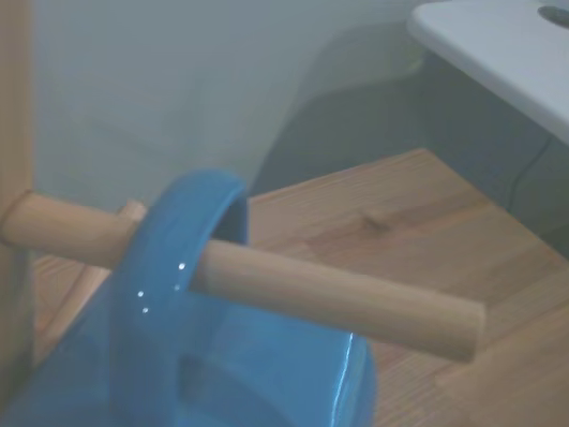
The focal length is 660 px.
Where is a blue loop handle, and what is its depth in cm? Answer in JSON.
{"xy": [201, 206], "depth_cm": 11.1}
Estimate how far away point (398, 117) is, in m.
1.038
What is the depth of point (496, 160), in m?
1.287
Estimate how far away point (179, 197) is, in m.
0.112
